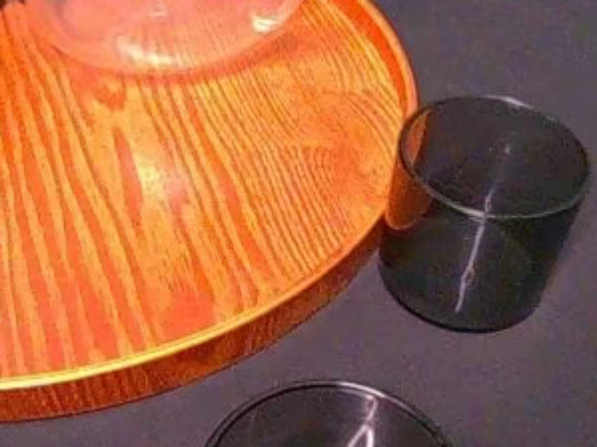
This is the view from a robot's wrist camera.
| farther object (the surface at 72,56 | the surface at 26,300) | The surface at 72,56 |
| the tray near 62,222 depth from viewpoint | 31 centimetres |
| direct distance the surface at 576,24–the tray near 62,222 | 29 centimetres |
